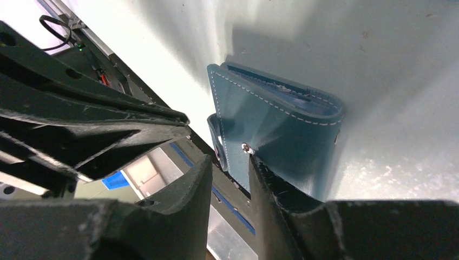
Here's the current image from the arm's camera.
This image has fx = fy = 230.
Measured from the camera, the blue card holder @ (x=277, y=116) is 107 mm away.
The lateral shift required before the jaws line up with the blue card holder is 22 mm to the right.
